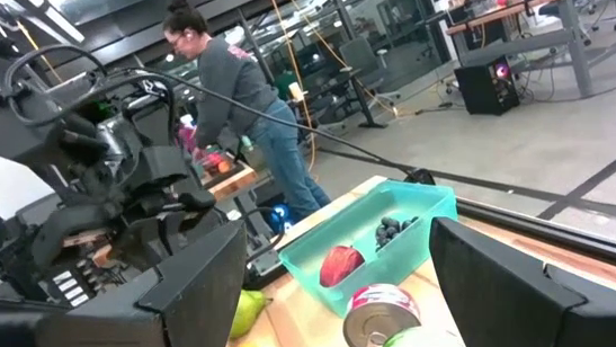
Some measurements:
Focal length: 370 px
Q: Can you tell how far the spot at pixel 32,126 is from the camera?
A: Roughly 31.6 cm.
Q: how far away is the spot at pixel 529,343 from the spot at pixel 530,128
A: ~314.5 cm
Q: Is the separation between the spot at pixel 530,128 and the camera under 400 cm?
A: yes
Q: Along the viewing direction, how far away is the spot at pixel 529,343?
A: Roughly 6.6 cm from the viewpoint.
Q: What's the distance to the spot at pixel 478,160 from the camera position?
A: Maybe 267.0 cm.
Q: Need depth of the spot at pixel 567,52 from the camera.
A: The spot at pixel 567,52 sits about 306.6 cm away.
